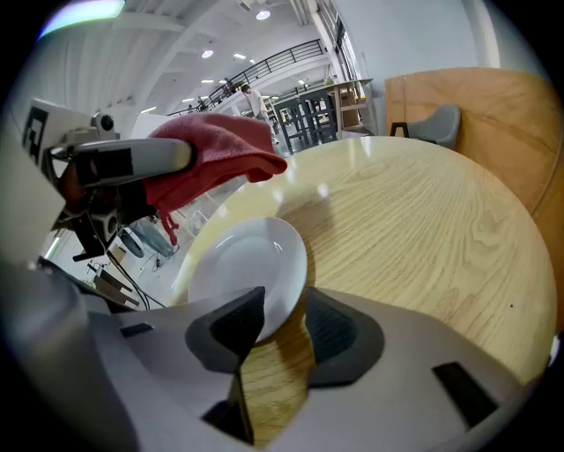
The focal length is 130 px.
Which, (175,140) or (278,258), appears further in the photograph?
(278,258)

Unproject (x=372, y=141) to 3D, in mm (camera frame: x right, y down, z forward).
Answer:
(217, -192, 259)

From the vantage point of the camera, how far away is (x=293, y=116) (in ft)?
6.048

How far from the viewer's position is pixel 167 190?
0.292 ft

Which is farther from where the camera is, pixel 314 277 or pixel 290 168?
pixel 290 168

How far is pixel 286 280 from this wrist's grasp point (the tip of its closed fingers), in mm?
14

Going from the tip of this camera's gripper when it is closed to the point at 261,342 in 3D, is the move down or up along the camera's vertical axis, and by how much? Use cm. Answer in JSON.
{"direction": "down", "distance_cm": 5.2}

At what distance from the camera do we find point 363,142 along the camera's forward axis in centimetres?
27.0

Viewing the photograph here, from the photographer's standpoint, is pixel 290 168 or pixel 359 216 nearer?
pixel 359 216

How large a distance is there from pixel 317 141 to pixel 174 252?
2983mm

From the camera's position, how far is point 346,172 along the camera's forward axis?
20.7 cm

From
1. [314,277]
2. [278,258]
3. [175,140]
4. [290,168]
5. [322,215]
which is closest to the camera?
[175,140]

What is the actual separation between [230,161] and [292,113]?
2436 millimetres

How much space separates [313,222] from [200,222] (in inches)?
90.52

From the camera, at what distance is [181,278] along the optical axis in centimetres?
17.5

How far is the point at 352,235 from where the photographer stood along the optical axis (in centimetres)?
12.8

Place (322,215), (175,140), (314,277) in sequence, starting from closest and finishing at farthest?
1. (175,140)
2. (314,277)
3. (322,215)

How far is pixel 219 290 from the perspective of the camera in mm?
141

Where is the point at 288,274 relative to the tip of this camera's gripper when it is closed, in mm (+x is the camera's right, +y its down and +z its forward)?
(11, -2, 12)

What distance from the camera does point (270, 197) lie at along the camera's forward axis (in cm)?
23.8

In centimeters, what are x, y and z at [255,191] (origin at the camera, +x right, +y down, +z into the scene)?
(-6.3, -6.4, 28.1)

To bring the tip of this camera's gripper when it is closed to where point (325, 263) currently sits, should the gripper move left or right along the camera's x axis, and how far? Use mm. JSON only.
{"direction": "right", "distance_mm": 47}

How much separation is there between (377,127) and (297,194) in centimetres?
202.7

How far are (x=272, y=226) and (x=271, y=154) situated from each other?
0.277 feet

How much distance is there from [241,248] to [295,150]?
233.9 cm

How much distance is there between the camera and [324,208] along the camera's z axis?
6.67 inches

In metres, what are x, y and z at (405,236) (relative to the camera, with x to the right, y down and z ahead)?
(0.121, 0.016, 0.103)
